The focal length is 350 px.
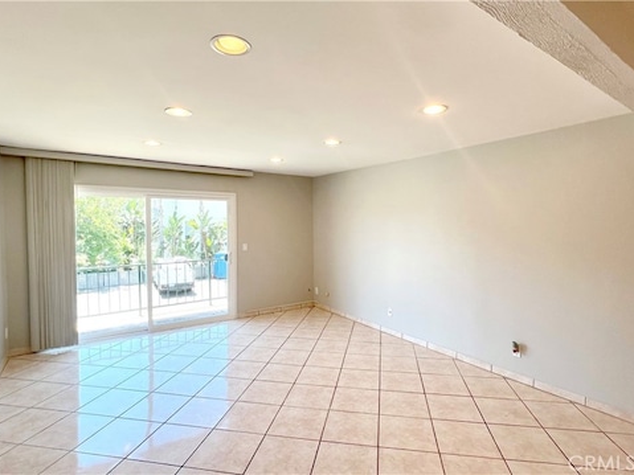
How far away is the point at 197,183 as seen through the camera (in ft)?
16.1

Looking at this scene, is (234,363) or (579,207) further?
(234,363)

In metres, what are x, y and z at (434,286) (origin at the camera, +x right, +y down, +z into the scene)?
(1.32, 0.55, 3.82)

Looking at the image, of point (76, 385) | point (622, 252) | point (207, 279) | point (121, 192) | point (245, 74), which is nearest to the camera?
point (245, 74)

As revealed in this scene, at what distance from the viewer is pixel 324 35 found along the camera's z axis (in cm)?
142

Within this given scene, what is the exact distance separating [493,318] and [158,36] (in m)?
3.36

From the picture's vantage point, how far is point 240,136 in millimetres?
3100

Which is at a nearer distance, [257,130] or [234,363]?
[257,130]

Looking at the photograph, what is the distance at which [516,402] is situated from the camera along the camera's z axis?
8.82 ft

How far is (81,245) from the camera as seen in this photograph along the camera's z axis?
172 inches

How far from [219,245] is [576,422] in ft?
15.1

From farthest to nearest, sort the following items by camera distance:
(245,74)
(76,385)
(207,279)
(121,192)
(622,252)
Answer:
(207,279) > (121,192) > (76,385) > (622,252) > (245,74)

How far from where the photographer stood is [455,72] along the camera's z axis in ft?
5.70

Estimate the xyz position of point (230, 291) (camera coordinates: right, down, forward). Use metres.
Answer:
(-1.28, 0.81, 5.24)

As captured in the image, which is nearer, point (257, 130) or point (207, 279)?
point (257, 130)

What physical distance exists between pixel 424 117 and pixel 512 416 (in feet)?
7.54

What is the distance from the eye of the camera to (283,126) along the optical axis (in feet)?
9.01

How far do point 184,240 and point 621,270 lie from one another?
192 inches

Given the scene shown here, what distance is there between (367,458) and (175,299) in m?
4.04

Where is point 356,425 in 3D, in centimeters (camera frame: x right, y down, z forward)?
(28, 133, 243)

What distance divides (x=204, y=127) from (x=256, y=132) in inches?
16.2

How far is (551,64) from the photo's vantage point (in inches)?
65.1

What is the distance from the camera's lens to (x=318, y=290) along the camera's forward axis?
5.87 m
